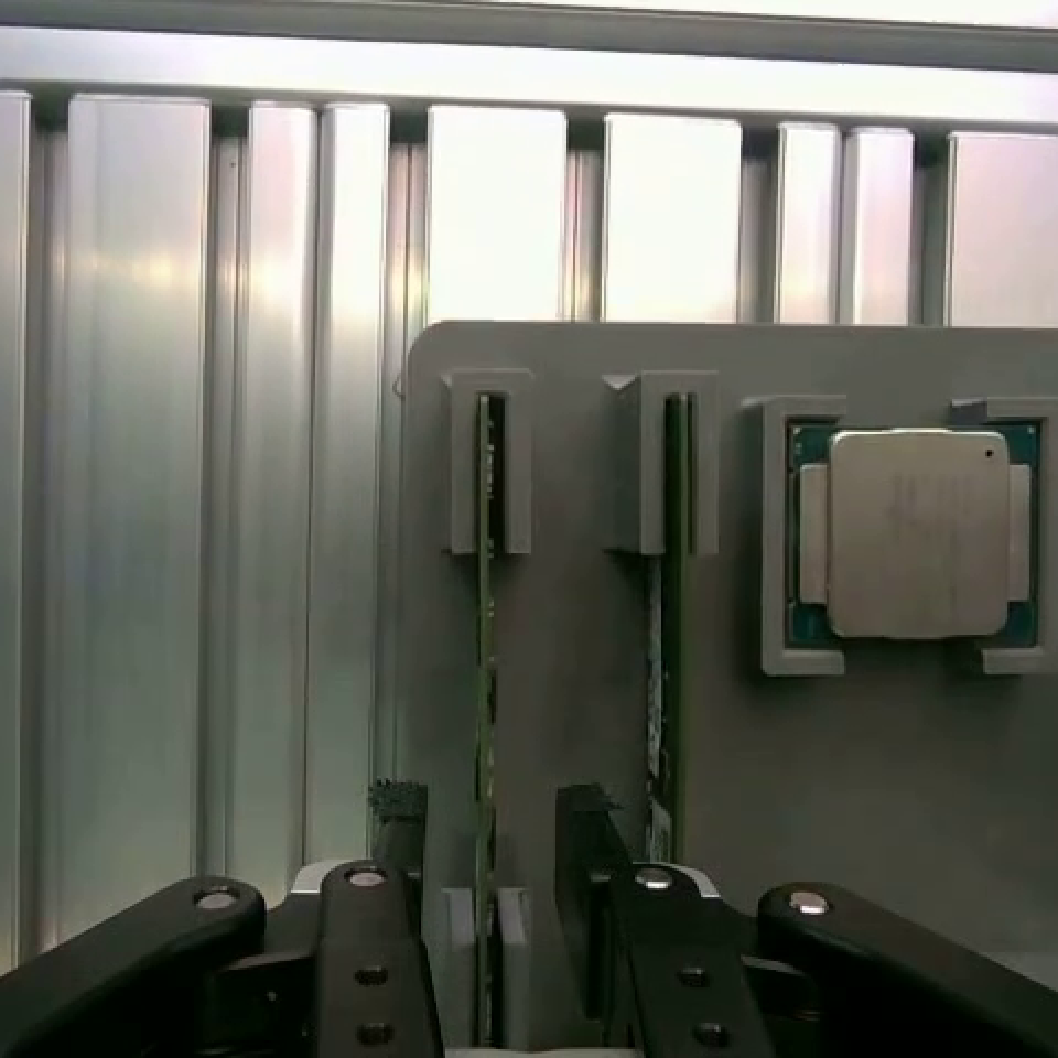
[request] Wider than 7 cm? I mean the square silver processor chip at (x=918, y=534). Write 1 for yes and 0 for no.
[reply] 0
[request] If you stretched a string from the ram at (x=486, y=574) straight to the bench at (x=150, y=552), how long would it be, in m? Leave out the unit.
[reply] 0.079
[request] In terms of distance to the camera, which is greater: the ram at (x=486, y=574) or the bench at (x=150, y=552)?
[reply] bench
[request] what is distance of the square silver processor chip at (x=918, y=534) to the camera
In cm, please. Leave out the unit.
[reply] 17.6
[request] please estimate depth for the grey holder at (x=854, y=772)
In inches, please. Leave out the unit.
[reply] 7.5
